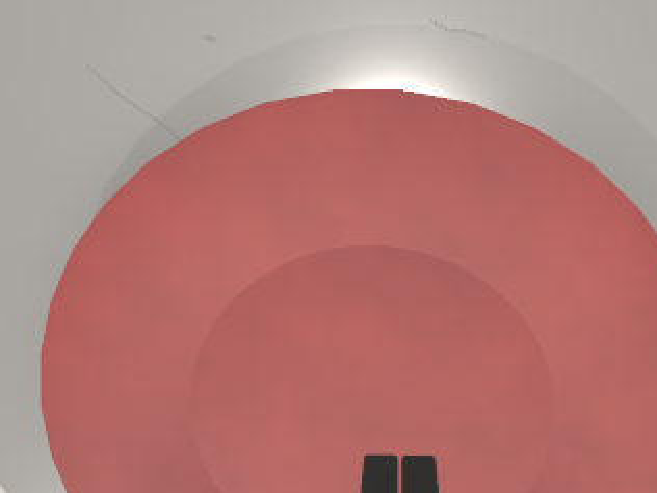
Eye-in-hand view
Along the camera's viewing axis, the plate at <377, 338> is 218 mm out.
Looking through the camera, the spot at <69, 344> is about 222 mm away.
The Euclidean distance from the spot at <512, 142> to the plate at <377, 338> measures 87 mm.
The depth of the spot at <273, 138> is 194 mm.
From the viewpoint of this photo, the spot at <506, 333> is 211 mm away.
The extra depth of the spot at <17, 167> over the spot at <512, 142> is 37 mm.
